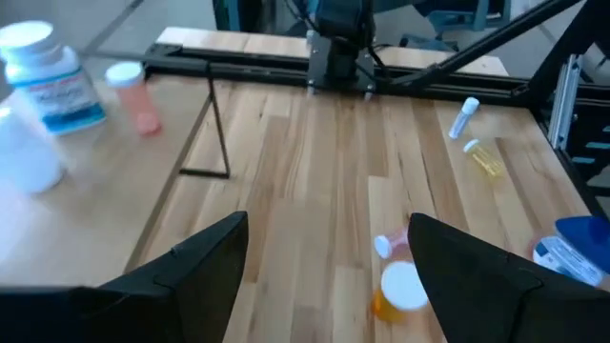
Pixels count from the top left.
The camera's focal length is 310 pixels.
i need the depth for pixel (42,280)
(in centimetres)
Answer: 19.9cm
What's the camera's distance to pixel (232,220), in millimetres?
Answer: 97mm
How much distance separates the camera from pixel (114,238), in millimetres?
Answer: 220mm
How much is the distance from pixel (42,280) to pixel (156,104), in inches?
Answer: 7.3in
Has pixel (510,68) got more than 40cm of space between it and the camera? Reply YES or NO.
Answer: YES
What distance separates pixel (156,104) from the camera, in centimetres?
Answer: 31.6cm
